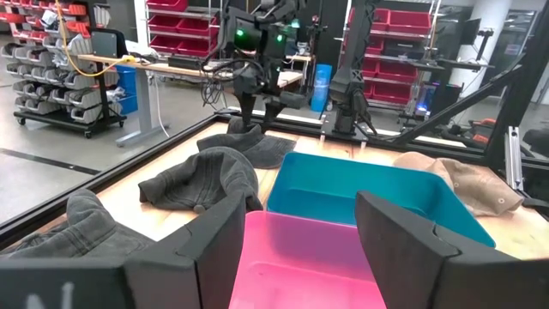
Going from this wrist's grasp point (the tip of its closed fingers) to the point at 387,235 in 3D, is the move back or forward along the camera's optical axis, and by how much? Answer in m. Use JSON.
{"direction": "back", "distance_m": 0.029}

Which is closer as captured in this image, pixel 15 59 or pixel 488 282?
pixel 488 282

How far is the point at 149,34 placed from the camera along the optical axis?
15.442 ft

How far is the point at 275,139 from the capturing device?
2.226 feet

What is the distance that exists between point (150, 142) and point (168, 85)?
229.4cm

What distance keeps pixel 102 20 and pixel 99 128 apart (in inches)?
42.54

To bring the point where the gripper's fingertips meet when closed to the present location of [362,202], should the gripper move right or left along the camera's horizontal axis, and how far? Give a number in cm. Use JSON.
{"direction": "right", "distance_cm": 2.0}

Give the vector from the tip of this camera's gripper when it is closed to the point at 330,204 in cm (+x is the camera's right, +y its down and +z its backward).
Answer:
(8.3, 6.3, -37.2)

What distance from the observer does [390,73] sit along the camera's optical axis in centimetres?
402.7

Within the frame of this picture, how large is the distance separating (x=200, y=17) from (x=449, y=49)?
3.783m

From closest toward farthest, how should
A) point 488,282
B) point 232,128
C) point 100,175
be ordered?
point 488,282 → point 100,175 → point 232,128

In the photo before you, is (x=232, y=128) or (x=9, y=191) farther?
(x=9, y=191)

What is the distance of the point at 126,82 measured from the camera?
3384 mm

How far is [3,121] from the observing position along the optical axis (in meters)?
2.992

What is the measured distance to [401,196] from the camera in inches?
19.25

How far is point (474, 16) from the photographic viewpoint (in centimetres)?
353.9

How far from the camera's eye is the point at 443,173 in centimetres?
48.9

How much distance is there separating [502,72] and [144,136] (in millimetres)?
3023

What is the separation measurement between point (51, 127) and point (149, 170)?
3.320 meters

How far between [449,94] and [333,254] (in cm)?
395.1

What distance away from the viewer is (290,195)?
499 millimetres

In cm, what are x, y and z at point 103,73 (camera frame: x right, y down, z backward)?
(-177.8, -85.7, -282.2)

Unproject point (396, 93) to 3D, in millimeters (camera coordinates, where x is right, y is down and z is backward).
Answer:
(1780, -948, -4106)

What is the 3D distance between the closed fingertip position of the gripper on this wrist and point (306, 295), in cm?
23.2

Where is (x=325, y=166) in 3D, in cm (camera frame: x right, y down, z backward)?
(8.8, 1.6, -50.3)

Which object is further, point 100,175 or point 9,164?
point 9,164

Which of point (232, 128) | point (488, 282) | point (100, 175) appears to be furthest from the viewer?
point (232, 128)
